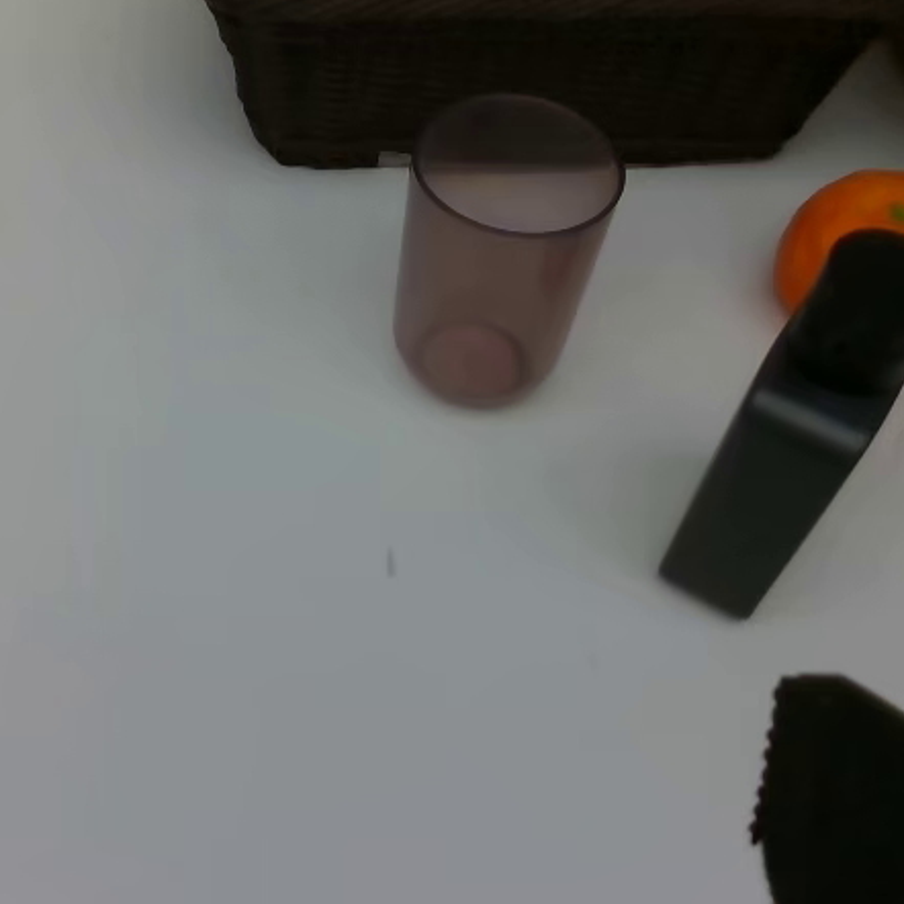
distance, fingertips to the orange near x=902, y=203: 0.414 m.
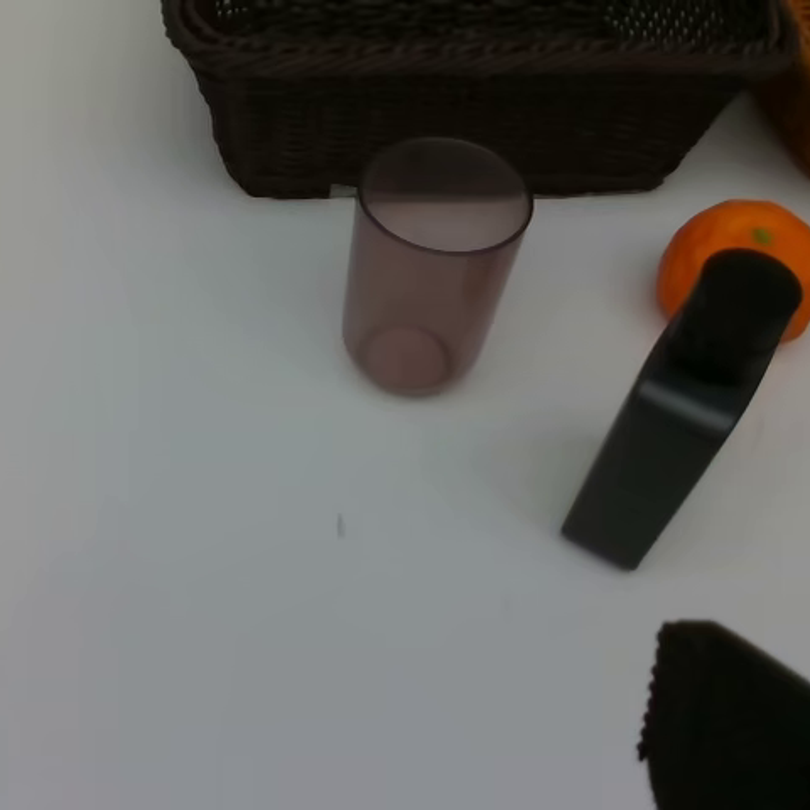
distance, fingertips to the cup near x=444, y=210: 0.310 m.
